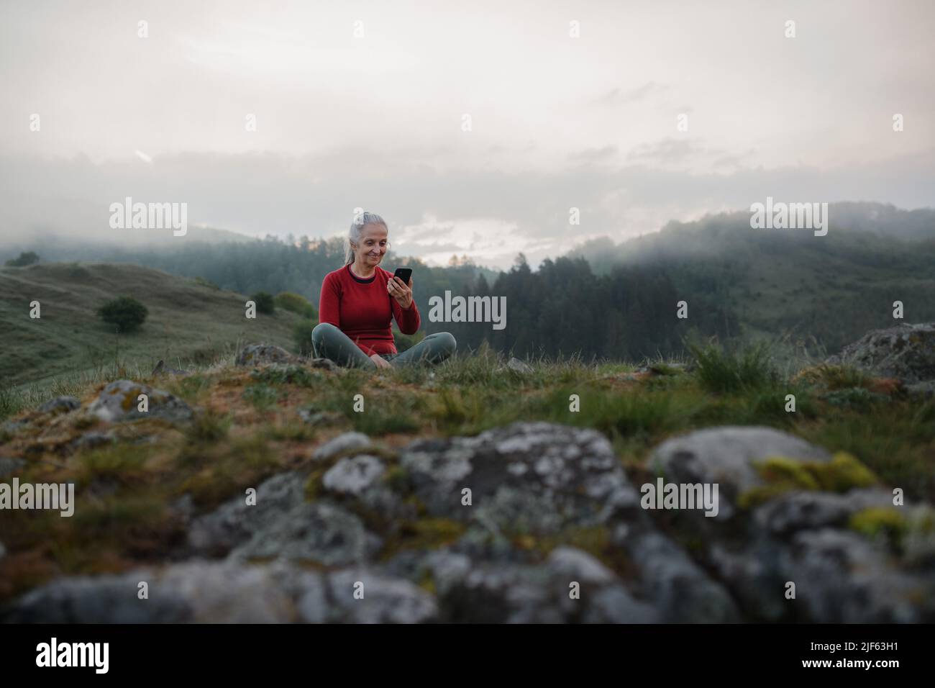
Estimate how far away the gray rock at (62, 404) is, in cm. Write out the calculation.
Opposite edges: (39, 407), (80, 406)
Actual span ≈ 36.8 cm
Span in the image = √((80 - 39)² + (407 - 406)²) = 41 px
Focal length ≈ 550 px
Depth = focal length × actual span / span in the image = 550 × 36.8 / 41 = 493.7 cm
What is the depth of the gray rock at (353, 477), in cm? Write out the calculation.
Opposite edges: (329, 491), (378, 457)
Actual span ≈ 32.3 cm
Span in the image = √((378 - 329)² + (491 - 457)²) = 60 px
Depth = focal length × actual span / span in the image = 550 × 32.3 / 60 = 296.1 cm
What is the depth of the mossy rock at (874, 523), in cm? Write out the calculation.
Opposite edges: (849, 521), (905, 521)
Actual span ≈ 21.5 cm
Span in the image = 905 - 849 = 56 px
Depth = focal length × actual span / span in the image = 550 × 21.5 / 56 = 211.2 cm
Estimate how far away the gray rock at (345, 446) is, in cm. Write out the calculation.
Opposite edges: (311, 455), (371, 440)
Actual span ≈ 37.8 cm
Span in the image = √((371 - 311)² + (455 - 440)²) = 62 px
Depth = focal length × actual span / span in the image = 550 × 37.8 / 62 = 335.3 cm
